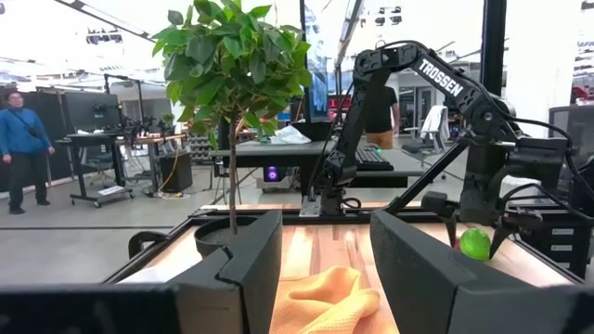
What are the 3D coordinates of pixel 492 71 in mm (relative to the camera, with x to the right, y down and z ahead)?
(440, -223, 679)

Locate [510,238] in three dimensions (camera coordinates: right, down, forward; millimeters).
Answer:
(451, 149, 638)

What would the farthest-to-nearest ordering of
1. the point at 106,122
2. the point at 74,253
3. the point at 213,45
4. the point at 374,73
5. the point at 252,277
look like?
the point at 106,122
the point at 74,253
the point at 374,73
the point at 213,45
the point at 252,277

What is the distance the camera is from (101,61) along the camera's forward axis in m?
4.72

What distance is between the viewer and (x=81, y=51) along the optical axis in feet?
15.13

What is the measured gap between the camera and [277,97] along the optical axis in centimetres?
43.7

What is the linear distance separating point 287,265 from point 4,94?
4.71 metres

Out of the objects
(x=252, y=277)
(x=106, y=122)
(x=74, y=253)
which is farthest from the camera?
(x=106, y=122)

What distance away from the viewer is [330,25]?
3980 mm

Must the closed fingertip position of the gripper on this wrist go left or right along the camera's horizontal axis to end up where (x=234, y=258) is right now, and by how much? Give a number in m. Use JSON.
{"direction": "left", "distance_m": 0.025}

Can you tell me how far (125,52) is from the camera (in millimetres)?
4765

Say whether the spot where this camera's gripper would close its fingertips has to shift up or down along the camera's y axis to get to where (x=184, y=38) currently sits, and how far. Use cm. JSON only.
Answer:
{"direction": "up", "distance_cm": 18.1}

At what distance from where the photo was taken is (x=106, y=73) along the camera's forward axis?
15.607 ft

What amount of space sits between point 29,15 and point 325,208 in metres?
5.71

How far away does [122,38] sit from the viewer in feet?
15.47

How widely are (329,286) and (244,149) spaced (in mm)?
919

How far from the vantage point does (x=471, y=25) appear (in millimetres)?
4205

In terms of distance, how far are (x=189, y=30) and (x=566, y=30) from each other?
426.2 centimetres

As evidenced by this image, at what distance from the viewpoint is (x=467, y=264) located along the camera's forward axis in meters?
0.07

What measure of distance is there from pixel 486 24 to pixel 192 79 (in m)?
0.66

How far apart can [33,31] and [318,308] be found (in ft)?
19.47

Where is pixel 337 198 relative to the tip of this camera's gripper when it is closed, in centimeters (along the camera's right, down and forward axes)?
(8.3, 5.1, 63.1)

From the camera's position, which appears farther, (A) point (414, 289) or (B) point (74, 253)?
(B) point (74, 253)

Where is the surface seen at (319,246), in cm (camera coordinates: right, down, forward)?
(4.2, 16.1, 63.0)

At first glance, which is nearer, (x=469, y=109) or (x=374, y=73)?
(x=469, y=109)

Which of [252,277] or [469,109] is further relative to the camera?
[469,109]

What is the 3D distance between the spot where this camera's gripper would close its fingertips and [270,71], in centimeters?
33.8
